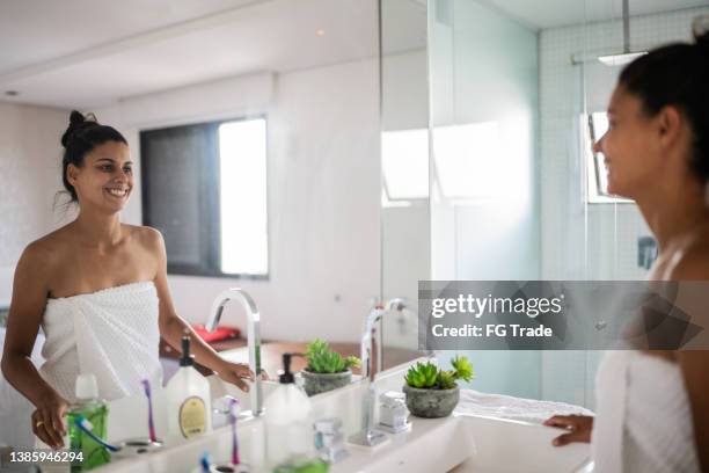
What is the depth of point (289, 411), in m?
1.322
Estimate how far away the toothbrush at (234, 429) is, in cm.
117.3
